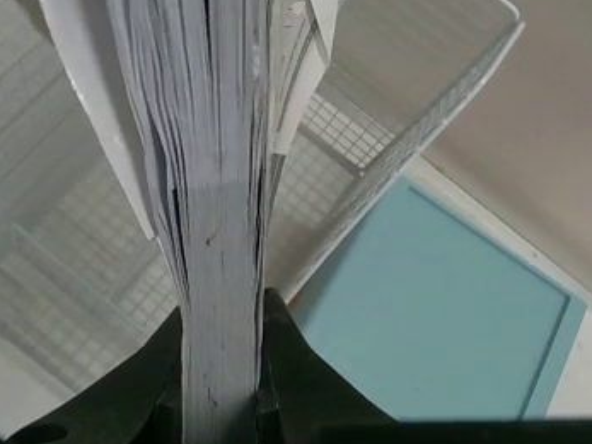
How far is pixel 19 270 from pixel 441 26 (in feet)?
1.158

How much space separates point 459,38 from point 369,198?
0.121 meters

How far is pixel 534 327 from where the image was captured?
45.1cm

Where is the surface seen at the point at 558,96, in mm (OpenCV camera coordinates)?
(192, -92, 503)

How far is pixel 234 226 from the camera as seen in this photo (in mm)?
96

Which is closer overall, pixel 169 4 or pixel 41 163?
pixel 169 4

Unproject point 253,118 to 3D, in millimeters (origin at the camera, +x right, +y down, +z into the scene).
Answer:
(-6, -14, 94)

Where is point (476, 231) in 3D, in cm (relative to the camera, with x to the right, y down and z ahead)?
(12.0, 0.6, 45.8)

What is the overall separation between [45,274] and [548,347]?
1.195 ft

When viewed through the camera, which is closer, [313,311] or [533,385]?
[313,311]

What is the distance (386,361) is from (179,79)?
34.6 cm

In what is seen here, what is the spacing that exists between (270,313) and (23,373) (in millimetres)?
419

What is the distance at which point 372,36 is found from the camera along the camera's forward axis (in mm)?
504

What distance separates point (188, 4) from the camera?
0.087 m

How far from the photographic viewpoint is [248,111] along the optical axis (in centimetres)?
9.3

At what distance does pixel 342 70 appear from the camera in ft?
1.882

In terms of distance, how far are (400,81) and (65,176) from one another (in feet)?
0.911

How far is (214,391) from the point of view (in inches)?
3.76

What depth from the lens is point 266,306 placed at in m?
0.131

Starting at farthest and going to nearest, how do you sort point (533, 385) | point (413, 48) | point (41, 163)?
point (41, 163) > point (413, 48) > point (533, 385)

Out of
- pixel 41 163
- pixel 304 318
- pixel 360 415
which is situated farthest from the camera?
pixel 41 163

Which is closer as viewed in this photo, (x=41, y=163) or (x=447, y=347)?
(x=447, y=347)

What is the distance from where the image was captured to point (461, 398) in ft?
1.379
